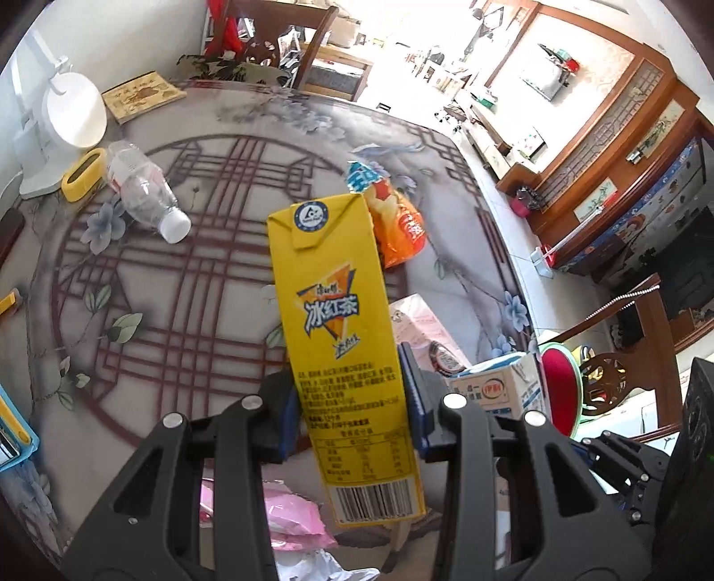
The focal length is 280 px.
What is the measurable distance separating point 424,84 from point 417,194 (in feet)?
14.902

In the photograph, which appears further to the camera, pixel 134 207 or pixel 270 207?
pixel 270 207

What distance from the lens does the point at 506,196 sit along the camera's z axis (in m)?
2.362

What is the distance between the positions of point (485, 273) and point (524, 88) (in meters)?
3.535

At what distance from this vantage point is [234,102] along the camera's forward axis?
1.329ft

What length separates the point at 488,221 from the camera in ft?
1.509

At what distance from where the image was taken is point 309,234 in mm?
90

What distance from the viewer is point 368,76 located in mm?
1602

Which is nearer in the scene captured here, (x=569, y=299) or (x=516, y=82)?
(x=569, y=299)

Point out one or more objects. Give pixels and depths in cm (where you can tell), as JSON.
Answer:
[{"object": "patterned glass table", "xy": [179, 290]}, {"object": "yellow tape holder", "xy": [82, 174]}, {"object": "white fan", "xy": [75, 116]}, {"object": "clear plastic bottle", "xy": [143, 193]}, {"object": "book", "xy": [143, 99]}, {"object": "orange snack bag", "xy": [397, 219], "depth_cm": 30.3}]

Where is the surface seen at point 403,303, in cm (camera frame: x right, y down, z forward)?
(4.7, 2.2, 26.7)

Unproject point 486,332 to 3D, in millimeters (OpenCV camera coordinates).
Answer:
(170, 67, 322)

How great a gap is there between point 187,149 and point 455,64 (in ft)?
16.510

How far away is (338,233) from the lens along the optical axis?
0.089m

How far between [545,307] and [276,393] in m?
2.184

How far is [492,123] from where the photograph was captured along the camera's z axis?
2.489 meters

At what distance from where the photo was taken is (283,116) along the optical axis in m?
0.419
